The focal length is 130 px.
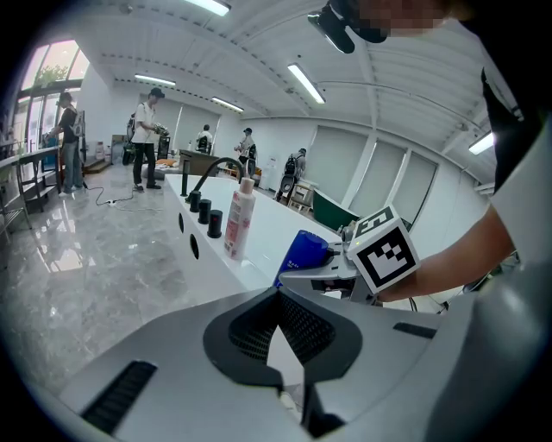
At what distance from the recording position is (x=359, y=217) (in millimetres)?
2551

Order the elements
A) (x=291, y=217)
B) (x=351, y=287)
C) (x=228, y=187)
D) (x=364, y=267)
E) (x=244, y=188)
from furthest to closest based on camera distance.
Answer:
(x=228, y=187)
(x=291, y=217)
(x=244, y=188)
(x=351, y=287)
(x=364, y=267)

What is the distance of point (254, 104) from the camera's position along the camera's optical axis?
3.525m

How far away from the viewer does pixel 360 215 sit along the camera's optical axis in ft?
10.036

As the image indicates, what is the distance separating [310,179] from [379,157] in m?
1.968

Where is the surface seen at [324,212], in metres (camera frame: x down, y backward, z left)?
(-0.209, -2.974, -1.163)

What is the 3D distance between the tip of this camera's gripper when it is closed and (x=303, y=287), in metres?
0.094

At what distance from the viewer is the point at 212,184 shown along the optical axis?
3.311ft

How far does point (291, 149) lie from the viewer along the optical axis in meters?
3.879

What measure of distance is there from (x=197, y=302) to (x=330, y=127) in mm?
4512

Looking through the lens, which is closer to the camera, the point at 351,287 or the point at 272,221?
the point at 351,287

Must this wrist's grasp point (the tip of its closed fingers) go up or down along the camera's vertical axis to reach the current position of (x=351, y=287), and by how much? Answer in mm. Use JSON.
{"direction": "down", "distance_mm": 39}

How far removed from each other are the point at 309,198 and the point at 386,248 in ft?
11.063

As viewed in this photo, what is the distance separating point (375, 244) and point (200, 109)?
6837mm

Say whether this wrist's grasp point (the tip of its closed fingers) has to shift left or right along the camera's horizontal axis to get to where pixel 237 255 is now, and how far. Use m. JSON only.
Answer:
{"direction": "left", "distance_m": 0.108}

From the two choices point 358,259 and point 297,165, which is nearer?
point 358,259

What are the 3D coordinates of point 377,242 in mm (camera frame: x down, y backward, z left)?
(20, -109, -101)

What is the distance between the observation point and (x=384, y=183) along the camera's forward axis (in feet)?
8.465

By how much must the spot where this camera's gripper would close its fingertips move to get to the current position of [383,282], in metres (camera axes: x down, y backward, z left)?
(0.013, 0.000, -0.109)

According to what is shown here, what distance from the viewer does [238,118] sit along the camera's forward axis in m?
4.640

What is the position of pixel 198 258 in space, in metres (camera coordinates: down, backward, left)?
(0.142, -0.446, 0.294)

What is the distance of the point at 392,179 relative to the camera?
7.999 ft

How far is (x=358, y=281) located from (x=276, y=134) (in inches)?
199.58

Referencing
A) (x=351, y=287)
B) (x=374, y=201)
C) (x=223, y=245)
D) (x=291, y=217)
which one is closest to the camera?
(x=351, y=287)

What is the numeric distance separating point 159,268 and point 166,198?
0.550 metres

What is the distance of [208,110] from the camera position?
4087 millimetres

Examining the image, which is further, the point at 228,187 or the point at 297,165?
the point at 297,165
